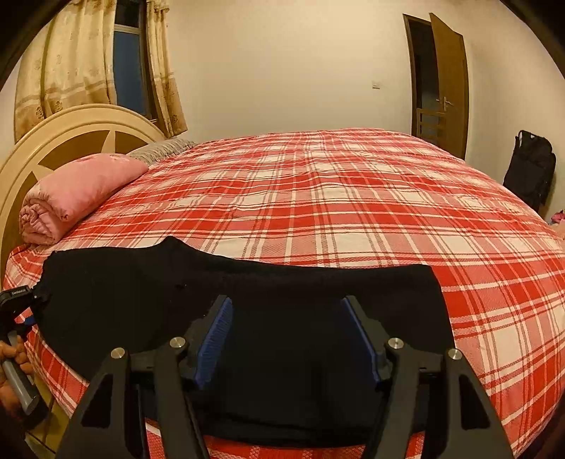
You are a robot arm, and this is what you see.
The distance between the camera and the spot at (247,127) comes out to 76.8in.
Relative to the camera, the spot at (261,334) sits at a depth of 6.8in.
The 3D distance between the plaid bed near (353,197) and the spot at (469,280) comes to 9.9in.
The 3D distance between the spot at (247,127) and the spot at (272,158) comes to 61.6in.
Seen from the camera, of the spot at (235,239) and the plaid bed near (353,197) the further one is the plaid bed near (353,197).
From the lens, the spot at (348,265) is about 9.3in away.
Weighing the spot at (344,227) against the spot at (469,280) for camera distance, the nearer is the spot at (469,280).
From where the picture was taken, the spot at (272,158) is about 27.5in away.
